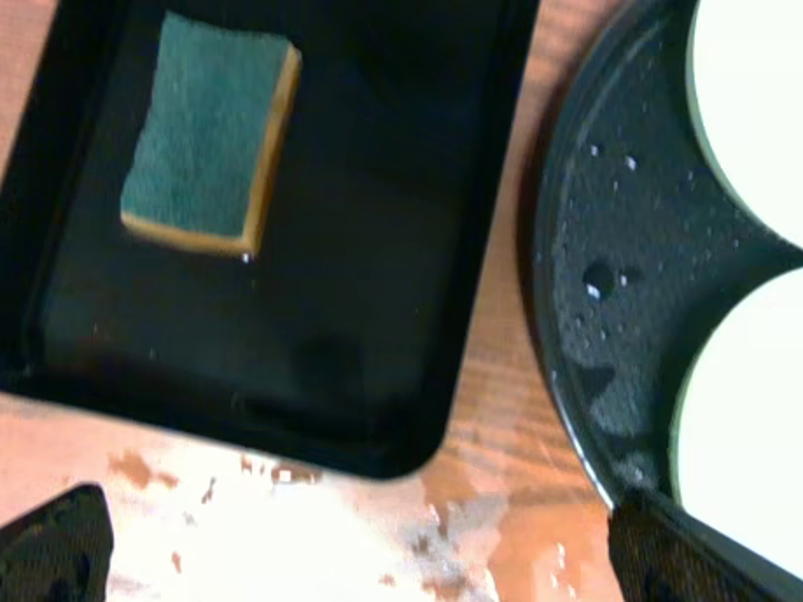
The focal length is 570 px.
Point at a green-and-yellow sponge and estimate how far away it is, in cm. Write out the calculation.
Location: (212, 130)
Opposite edges: (143, 122), (276, 153)
Span in pixels = √((276 - 143)² + (153 - 122)²) = 137 px
Physical span ≈ 5.5 cm
Distance from the camera = focal length × physical span / span in pixels = 570 × 5.5 / 137 = 22.9 cm
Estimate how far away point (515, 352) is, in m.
0.26
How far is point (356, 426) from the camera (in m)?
0.25
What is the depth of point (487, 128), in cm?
26.6
